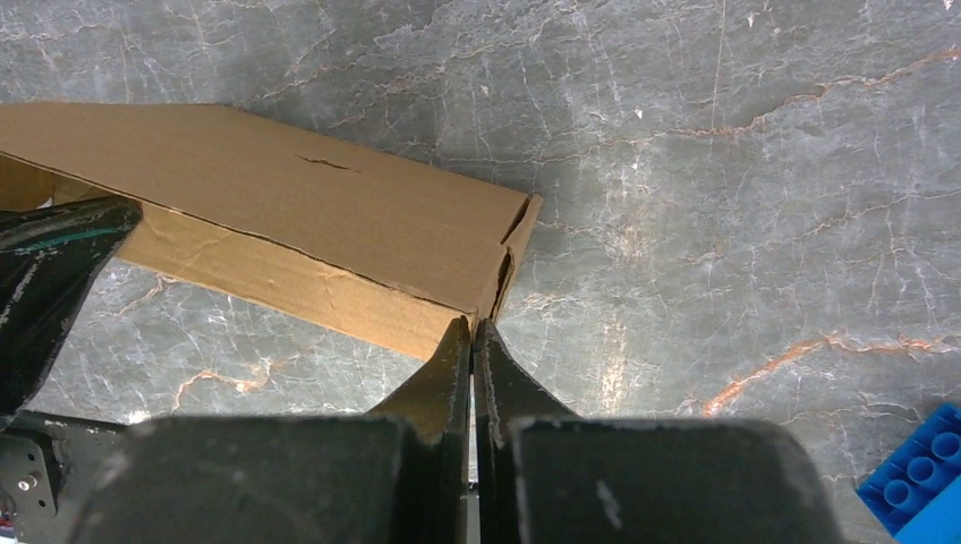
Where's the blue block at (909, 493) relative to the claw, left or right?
That's right.

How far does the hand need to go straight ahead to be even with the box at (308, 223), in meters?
Roughly 0.031 m.

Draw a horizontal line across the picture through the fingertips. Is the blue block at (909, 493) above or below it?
In the picture, the blue block at (909, 493) is below the fingertips.

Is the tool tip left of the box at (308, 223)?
No

